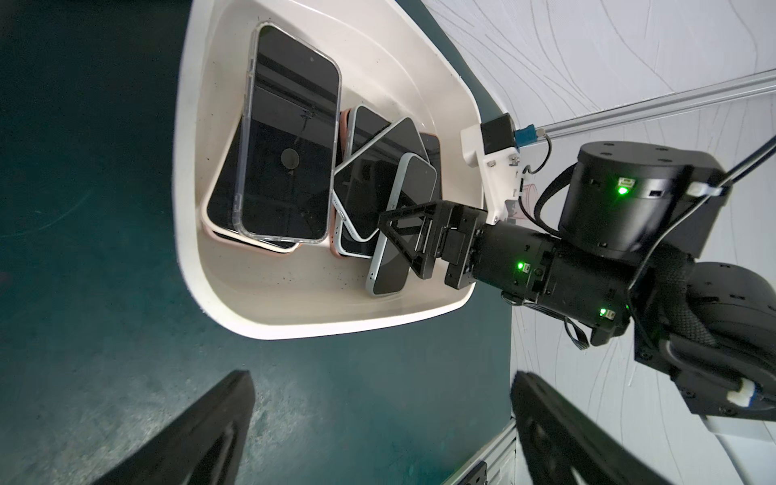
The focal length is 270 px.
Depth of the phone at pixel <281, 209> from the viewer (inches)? The camera is 8.4 in from the phone at pixel <281, 209>.
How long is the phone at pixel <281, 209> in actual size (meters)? Maybe 0.154 m.
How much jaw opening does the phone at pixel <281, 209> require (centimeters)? Maybe 8.1 cm.
